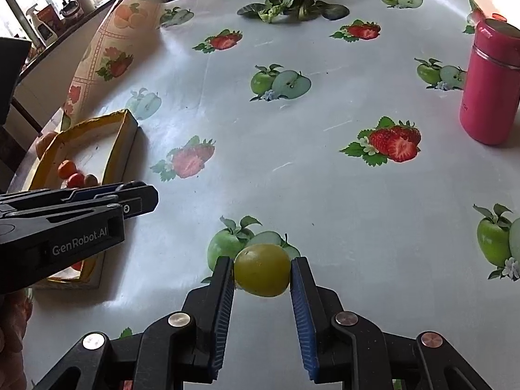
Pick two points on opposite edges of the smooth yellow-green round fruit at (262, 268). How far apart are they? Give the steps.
Actual span ≈ 2.3 cm
Edge pixels: (262, 244), (262, 296)
Span in the image = 296 − 244 = 52 px
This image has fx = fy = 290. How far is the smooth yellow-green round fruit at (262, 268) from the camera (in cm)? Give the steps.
Depth = focal length × actual span / span in the image = 290 × 2.3 / 52 = 12.8 cm
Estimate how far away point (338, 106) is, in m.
0.35
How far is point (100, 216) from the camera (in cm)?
11.0
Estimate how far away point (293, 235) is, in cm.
26.2
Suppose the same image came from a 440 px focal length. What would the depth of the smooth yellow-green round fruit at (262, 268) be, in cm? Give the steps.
Depth = focal length × actual span / span in the image = 440 × 2.3 / 52 = 19.5 cm
